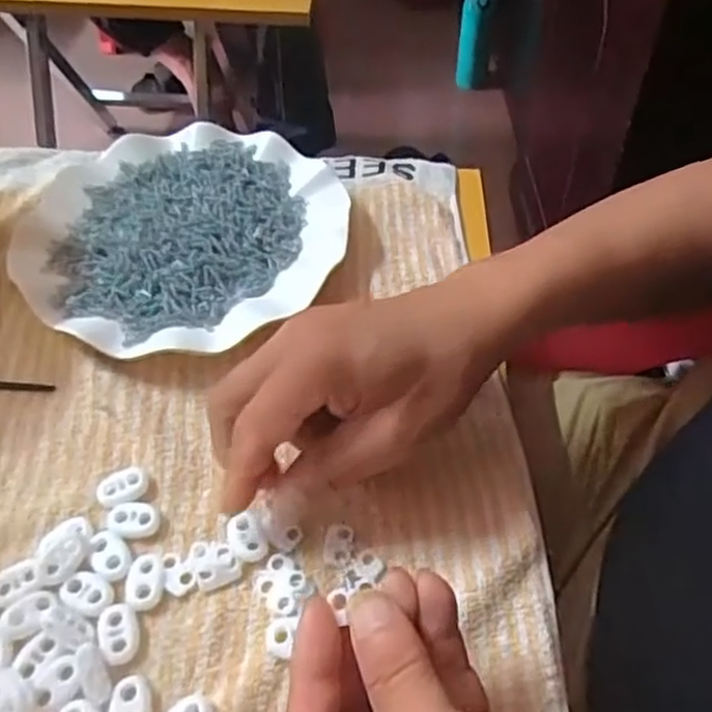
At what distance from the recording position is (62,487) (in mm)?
367

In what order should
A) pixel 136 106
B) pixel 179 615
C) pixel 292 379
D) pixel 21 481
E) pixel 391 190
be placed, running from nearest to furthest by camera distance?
pixel 292 379
pixel 179 615
pixel 21 481
pixel 391 190
pixel 136 106

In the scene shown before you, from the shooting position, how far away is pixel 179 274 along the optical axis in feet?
1.374

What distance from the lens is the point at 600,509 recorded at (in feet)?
1.359

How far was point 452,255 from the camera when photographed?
0.453 m

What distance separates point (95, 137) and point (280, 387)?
1237 mm

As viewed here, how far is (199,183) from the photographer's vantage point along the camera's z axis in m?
0.460

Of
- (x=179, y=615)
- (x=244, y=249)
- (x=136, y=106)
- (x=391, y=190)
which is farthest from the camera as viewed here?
(x=136, y=106)

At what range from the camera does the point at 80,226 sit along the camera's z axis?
44.5 cm

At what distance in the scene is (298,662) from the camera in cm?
26.5

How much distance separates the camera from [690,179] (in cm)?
38.3

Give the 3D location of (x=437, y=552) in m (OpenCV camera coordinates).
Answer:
(0.038, 0.084, 0.338)

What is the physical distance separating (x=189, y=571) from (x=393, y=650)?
0.120 metres

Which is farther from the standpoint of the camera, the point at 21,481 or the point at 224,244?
the point at 224,244

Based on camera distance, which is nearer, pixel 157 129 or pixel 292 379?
pixel 292 379

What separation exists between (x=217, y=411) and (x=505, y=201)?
4.002ft

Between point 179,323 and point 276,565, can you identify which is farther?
point 179,323

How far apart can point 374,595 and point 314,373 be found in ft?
0.273

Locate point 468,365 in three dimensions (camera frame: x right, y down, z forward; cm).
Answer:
(5.0, 0.2, 31.8)

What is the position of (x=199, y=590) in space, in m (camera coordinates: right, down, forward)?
(-0.065, 0.096, 0.337)

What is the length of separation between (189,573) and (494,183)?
49.42 inches

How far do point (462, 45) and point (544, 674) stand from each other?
1324 mm

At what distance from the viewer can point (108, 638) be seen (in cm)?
32.1
